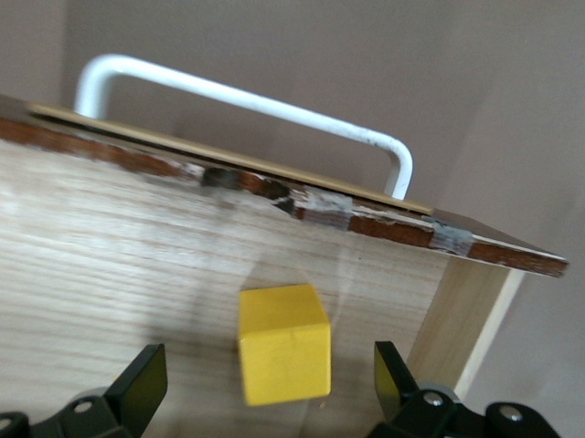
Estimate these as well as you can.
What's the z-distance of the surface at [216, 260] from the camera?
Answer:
approximately 0.220m
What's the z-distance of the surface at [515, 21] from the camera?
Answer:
approximately 0.303m
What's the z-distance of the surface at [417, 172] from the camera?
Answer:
approximately 0.343m
